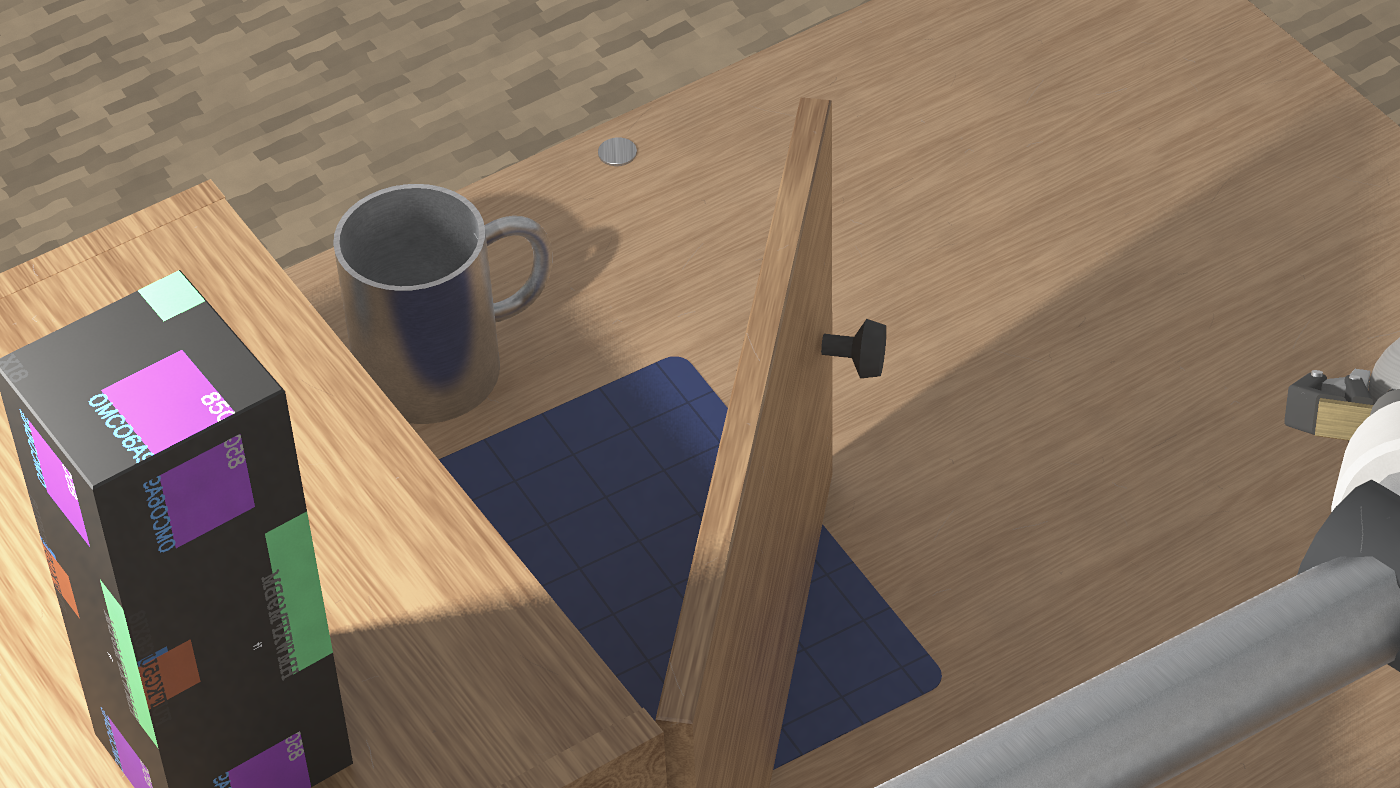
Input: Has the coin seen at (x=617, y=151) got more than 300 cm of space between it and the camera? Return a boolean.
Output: False
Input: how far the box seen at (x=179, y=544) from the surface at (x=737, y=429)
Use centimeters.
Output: Approximately 31 cm
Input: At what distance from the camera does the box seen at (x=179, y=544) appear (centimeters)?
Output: Approximately 107 cm
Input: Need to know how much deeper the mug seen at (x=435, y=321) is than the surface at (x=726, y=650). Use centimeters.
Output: Approximately 32 cm
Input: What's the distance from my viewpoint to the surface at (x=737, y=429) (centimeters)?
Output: Approximately 131 cm
